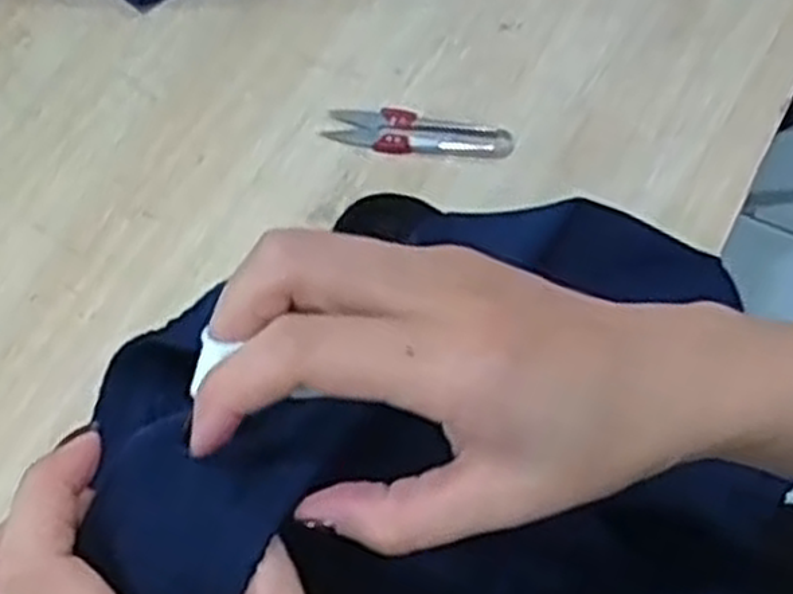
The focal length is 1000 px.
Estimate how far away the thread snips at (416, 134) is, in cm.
55.7
